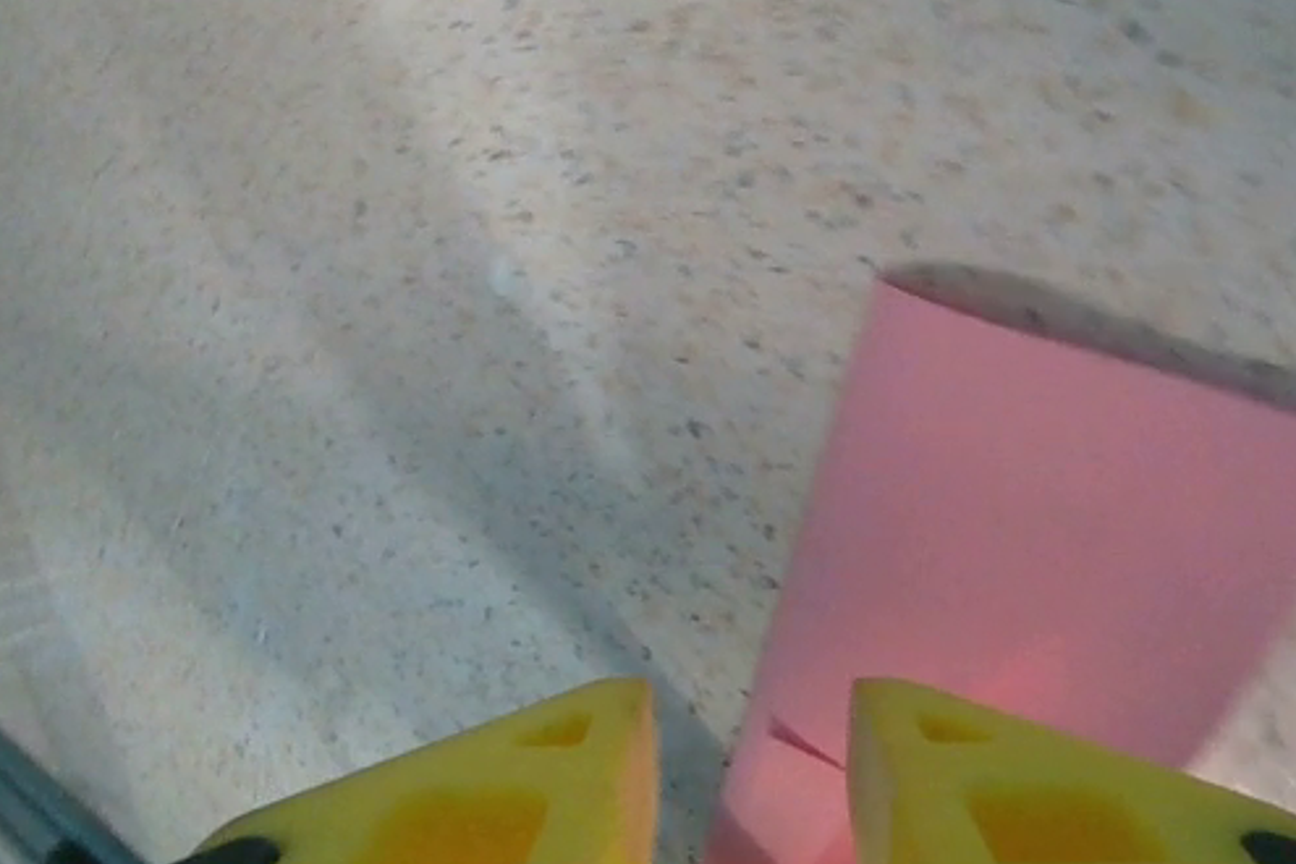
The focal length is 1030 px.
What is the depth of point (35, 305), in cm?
45.5
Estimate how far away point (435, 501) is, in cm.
29.8
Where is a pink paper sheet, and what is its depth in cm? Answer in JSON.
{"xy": [1064, 535], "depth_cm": 18.9}
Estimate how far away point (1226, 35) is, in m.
0.164
